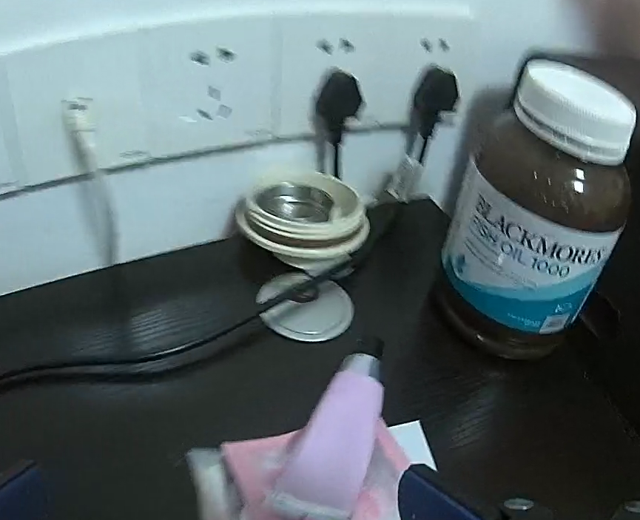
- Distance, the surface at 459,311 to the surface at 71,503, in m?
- 0.248 metres
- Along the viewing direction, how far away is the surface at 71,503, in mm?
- 229 millimetres
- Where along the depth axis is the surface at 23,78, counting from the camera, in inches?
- 10.7 inches
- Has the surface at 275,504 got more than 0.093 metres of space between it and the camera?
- yep
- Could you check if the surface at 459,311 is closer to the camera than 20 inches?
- yep
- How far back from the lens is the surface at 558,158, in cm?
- 26.2 centimetres
